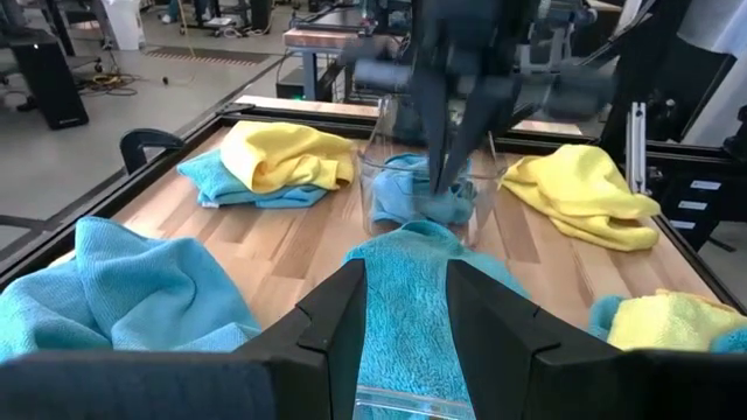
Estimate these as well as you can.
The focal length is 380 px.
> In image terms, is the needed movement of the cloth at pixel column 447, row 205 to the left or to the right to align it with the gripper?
left
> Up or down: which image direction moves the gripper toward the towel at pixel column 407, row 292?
down
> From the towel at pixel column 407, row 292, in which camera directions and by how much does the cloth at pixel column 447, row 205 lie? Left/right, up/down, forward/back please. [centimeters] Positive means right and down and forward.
6.1, -6.4, 17.4
